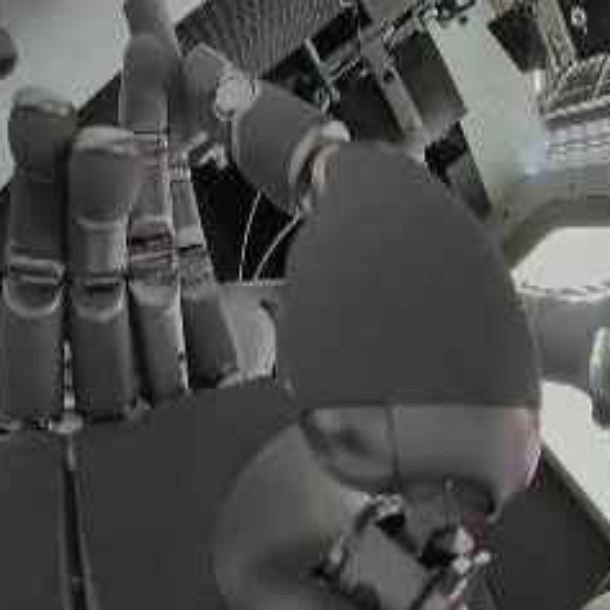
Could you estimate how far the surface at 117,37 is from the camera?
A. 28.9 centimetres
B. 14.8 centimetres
B. 14.8 centimetres
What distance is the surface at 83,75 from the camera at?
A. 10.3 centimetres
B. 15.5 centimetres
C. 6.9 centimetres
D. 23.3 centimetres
B. 15.5 centimetres
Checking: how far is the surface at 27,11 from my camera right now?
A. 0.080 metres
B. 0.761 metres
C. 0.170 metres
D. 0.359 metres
A. 0.080 metres
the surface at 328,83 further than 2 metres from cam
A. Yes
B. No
B. No
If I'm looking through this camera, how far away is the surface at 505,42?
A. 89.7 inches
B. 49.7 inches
A. 89.7 inches
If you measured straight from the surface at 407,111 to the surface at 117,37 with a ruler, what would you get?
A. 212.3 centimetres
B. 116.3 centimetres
B. 116.3 centimetres
